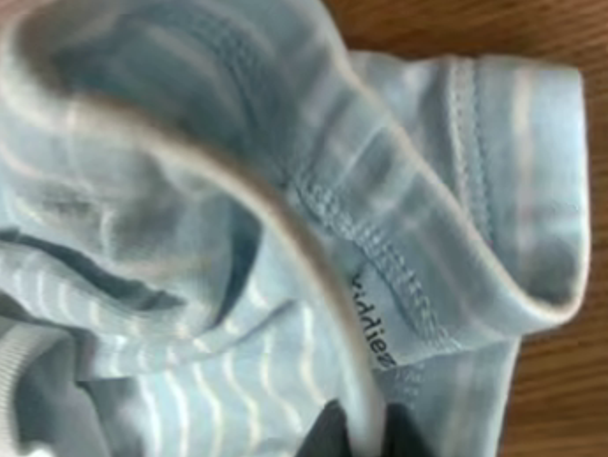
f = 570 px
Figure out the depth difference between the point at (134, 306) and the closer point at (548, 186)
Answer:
It's 1.1 inches deeper.
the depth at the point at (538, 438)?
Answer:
The point at (538, 438) sits about 4.8 inches away.
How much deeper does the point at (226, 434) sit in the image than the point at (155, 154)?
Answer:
Roughly 1.3 inches farther from the camera.
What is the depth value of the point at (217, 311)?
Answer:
I'd say 4.9 inches.
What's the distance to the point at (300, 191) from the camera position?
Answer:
The depth is 4.5 inches.
